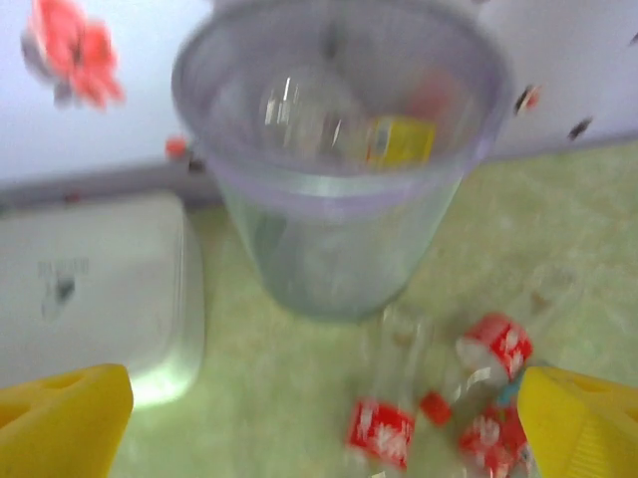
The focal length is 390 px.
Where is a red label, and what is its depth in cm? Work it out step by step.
Location: (382, 428)
Endpoints: (353, 417), (409, 443)
Span in pixels = √((409 − 353)² + (443 − 417)²) = 62 px
Physical span ≈ 5.5 cm
Distance from the camera = focal length × physical span ÷ span in pixels = 390 × 5.5 ÷ 62 = 34.6 cm
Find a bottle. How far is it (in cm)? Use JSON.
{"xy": [494, 348], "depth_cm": 39.5}
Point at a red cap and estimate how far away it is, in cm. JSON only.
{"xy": [433, 405], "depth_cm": 38.3}
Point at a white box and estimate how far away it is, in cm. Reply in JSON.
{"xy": [101, 278], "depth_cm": 41.2}
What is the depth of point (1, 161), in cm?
46.5
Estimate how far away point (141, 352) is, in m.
0.365
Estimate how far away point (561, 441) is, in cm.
7.5
